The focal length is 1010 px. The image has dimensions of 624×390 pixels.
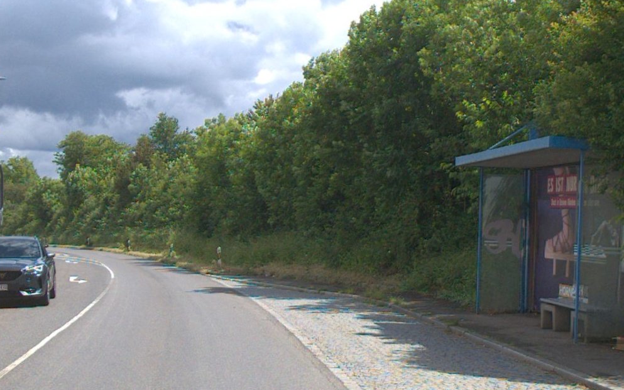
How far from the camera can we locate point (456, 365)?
1245cm

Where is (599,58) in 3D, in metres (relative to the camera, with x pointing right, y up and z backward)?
(4.22, 1.91, -15.19)

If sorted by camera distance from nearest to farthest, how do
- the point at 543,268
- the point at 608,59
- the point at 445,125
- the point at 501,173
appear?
the point at 608,59, the point at 543,268, the point at 501,173, the point at 445,125

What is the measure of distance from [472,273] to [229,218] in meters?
31.8

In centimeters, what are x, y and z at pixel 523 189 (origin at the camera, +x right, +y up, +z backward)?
(405, 9, -1966)

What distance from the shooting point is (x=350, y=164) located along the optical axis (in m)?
30.6

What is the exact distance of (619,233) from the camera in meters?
15.7

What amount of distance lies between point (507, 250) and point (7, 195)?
10.5 meters

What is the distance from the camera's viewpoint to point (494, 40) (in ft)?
74.6

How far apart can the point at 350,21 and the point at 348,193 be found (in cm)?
531

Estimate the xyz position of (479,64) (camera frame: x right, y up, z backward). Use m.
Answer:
(4.26, 3.16, -26.20)

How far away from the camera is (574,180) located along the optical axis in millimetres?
17725

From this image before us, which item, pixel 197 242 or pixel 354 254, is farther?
pixel 197 242

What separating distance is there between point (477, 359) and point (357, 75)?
59.3ft

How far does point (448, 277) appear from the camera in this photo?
83.4 feet

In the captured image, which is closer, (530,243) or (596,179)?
(596,179)

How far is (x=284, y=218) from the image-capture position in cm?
4495

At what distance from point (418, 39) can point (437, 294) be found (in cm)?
694

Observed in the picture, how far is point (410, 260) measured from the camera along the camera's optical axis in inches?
1160

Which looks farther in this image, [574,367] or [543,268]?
[543,268]

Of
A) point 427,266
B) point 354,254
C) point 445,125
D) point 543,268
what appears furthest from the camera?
point 354,254

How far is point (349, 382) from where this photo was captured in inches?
427

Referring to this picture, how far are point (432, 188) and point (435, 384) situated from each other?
17968 mm
